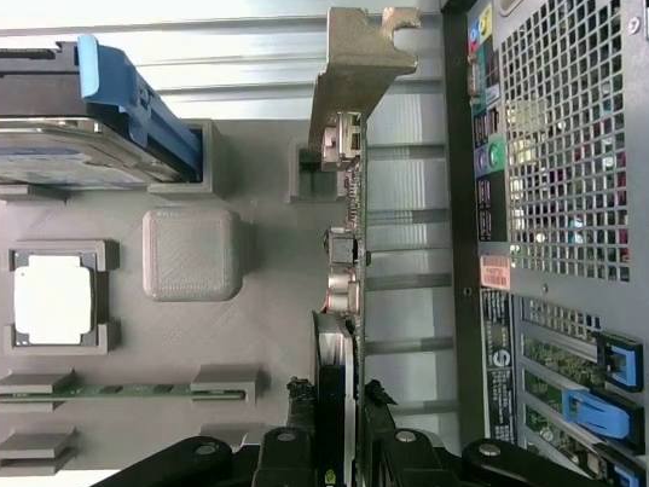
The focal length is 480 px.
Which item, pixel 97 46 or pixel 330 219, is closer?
pixel 97 46

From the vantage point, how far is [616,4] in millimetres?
155

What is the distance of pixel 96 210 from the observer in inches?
11.01

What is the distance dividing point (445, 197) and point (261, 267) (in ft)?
0.398

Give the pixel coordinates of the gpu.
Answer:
[339, 277]

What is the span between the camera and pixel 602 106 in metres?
0.164

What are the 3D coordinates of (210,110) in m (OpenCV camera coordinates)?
(-0.069, -0.081, 0.290)

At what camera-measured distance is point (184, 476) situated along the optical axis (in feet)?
0.290

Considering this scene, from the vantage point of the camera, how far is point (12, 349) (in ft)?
0.873

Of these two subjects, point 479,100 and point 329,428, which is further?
point 479,100

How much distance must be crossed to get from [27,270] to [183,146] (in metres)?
0.126

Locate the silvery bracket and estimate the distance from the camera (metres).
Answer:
[355, 54], 0.114 metres

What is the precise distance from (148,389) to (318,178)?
156 millimetres

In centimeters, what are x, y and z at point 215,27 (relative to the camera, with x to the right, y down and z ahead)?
(-6.6, -13.1, 28.9)

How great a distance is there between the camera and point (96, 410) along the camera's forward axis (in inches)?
11.04

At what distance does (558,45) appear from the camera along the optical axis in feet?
0.624

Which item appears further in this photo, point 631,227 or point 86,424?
point 86,424

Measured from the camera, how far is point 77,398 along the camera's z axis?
25.5cm

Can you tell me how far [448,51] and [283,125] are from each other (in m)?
0.106
